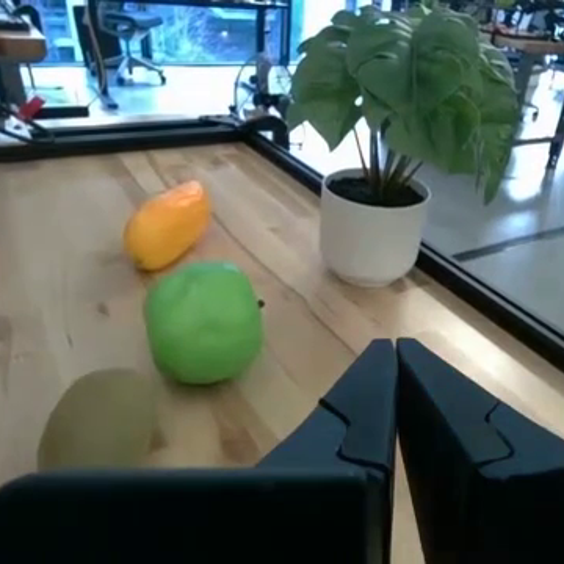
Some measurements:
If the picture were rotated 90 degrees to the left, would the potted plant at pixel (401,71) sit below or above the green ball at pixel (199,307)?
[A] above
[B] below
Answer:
A
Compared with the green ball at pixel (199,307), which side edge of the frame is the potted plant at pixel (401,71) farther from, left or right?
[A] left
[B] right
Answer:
A
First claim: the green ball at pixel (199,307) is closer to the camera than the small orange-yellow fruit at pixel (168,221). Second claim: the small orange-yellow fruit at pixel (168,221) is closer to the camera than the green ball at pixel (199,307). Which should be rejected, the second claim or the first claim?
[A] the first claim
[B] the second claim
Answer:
B
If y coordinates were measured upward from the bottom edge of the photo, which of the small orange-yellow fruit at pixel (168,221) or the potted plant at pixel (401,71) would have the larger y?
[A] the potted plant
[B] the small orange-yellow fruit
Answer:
A
